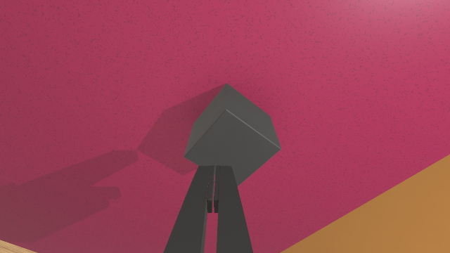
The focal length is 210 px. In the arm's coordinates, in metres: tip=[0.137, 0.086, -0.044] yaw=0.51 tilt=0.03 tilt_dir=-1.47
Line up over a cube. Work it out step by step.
Cube: at (233, 135)
Spot straight below the gripper: (217, 144)
Offset right in the picture ~ 0.012 m
Offset up in the picture ~ 0.008 m
Picture right, in the arm's axes = (cos(yaw), sin(yaw)) = (cos(0.51), sin(0.51)) = (0.873, 0.488)
Picture up, in the arm's axes = (-sin(yaw), cos(yaw)) = (-0.488, 0.873)
Move = offset right * picture right + offset up * picture up = 0.012 * (0.873, 0.488) + 0.008 * (-0.488, 0.873) = (0.007, 0.013) m
Goal = tip + move = (0.137, 0.086) + (0.007, 0.013) = (0.144, 0.099) m
Length of the move = sqrt(0.007**2 + 0.013**2) = 0.015 m
Already lined up (within 0.02 m)? 0.015 < 0.02, so yes
